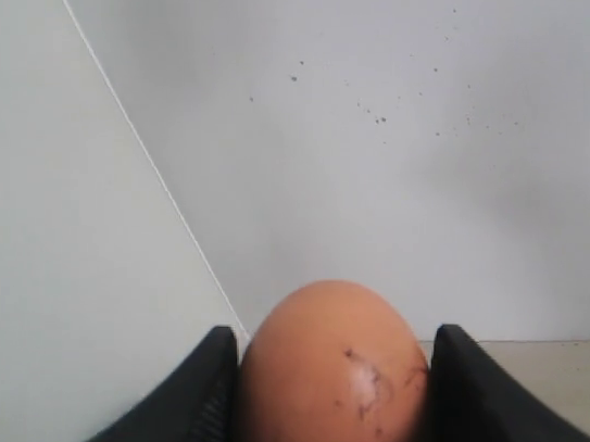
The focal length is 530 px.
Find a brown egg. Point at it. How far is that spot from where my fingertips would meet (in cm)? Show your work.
Where the fingertips would meet: pixel (336, 362), depth ~ 12.0 cm
Brown egg: pixel (331, 408), depth ~ 9.4 cm
Ahead = object depth - fingertip depth = 9.4 - 12.0 = -2.6 cm
Right of the fingertips ~ -0.1 cm
Down from the fingertips ~ 0.1 cm
Total distance = sqrt(ahead**2 + right**2 + down**2) = sqrt((-2.6)**2 + (-0.1)**2 + 0.1**2) = 2.6 cm
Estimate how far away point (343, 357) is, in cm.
9.8
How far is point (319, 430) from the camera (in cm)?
9.3
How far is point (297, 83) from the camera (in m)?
0.679
